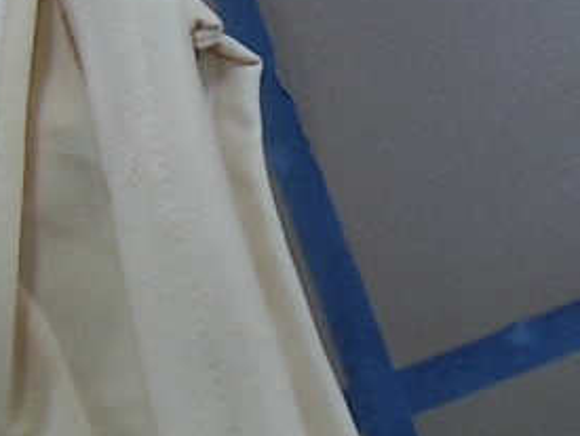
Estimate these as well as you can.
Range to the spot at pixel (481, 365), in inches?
7.6 inches
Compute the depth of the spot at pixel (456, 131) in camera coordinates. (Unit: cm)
21.6 centimetres
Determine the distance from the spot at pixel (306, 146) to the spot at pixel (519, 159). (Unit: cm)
4.9 centimetres
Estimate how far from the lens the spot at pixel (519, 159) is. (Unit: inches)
8.2 inches
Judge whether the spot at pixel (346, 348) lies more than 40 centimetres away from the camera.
No
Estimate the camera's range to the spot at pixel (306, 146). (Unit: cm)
22.5 centimetres
